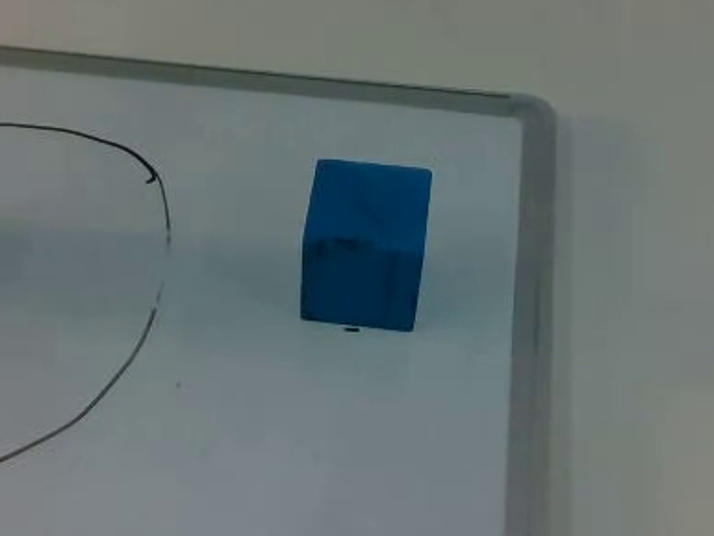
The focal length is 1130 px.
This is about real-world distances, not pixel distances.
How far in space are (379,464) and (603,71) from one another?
0.926 feet

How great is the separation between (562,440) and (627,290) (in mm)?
90

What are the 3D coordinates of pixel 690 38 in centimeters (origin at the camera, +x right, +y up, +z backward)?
(18.4, 12.6, -63.4)

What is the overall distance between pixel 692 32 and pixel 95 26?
329 millimetres

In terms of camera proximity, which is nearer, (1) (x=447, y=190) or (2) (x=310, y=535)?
(2) (x=310, y=535)

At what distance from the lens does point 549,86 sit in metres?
0.602

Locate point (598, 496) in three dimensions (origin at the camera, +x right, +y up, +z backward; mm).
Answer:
(92, -87, -429)

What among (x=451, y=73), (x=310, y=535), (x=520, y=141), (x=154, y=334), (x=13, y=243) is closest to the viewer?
(x=310, y=535)

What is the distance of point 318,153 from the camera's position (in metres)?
0.558

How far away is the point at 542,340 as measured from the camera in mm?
479

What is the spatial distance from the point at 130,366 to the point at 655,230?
0.813 ft

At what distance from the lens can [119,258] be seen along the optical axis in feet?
1.660

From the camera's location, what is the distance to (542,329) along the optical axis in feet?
1.589

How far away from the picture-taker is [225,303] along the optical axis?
1.605 feet

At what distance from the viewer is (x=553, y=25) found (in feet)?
2.100

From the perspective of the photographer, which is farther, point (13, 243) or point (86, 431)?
point (13, 243)

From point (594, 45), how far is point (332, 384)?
0.276m

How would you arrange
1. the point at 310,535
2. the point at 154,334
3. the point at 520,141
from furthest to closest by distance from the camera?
the point at 520,141 > the point at 154,334 > the point at 310,535

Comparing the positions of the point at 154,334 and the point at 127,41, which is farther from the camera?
the point at 127,41

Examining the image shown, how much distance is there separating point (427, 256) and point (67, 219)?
166 mm

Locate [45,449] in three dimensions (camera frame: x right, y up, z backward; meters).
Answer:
(-0.121, -0.071, -0.436)

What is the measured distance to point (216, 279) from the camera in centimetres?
49.9

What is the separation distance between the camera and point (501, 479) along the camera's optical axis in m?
0.430
